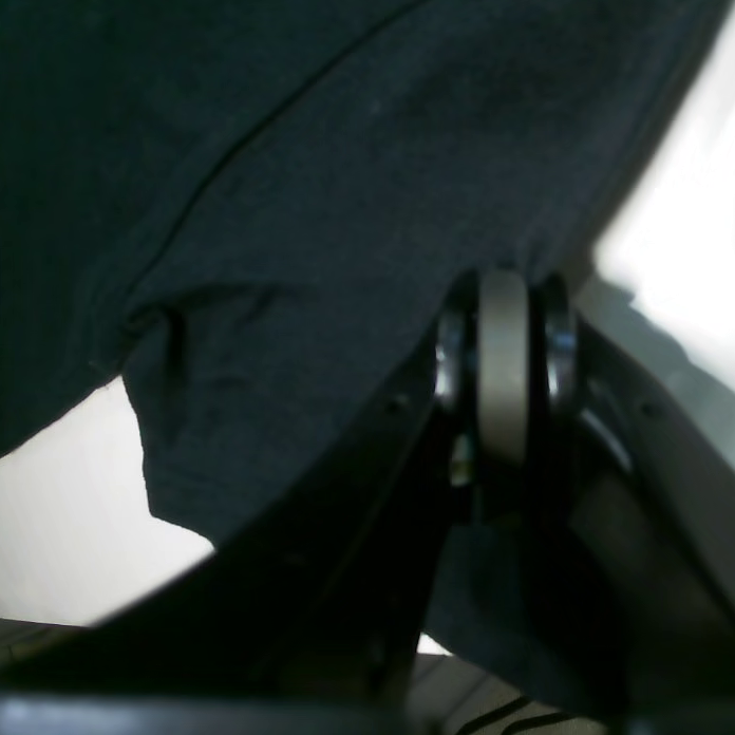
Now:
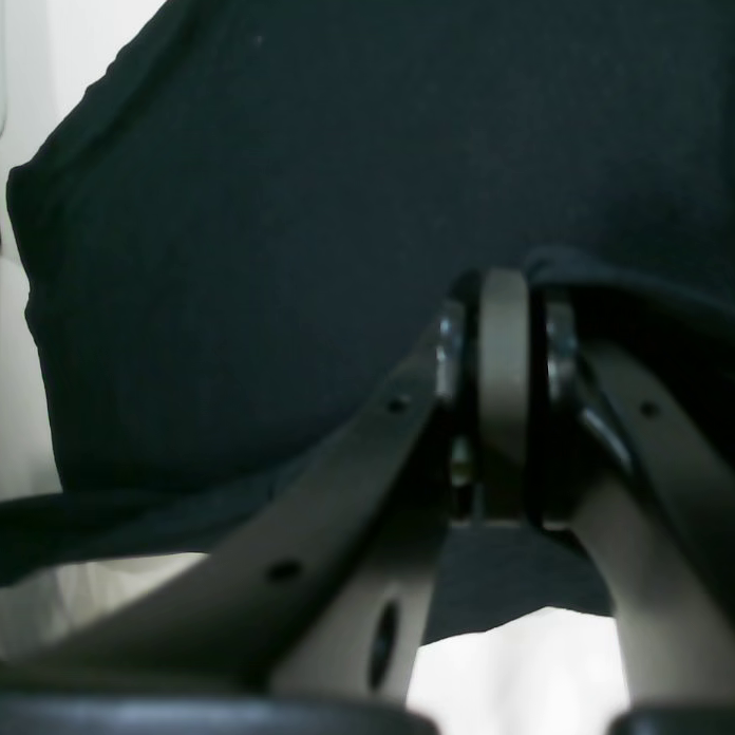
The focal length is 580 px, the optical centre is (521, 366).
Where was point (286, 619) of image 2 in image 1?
on the gripper
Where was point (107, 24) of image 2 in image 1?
out of view
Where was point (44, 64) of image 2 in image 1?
out of view
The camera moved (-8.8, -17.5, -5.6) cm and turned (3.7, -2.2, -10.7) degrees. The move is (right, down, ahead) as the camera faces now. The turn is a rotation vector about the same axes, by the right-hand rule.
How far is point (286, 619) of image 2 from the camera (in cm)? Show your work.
In image 1: it moves with the camera, so can't triangulate
Estimated depth ~ 5.1 cm
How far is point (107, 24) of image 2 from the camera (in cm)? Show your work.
In image 1: out of view, so can't triangulate
Estimated depth ~ 39.9 cm
